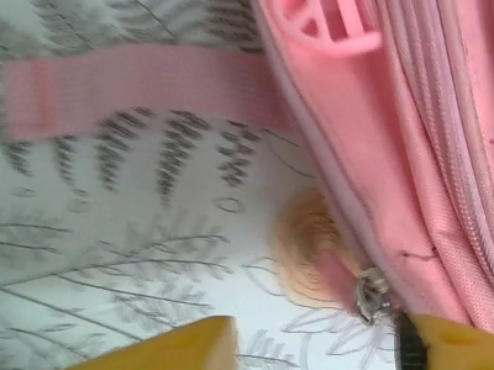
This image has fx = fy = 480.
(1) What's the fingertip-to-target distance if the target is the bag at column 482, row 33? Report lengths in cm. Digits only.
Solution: 8.3
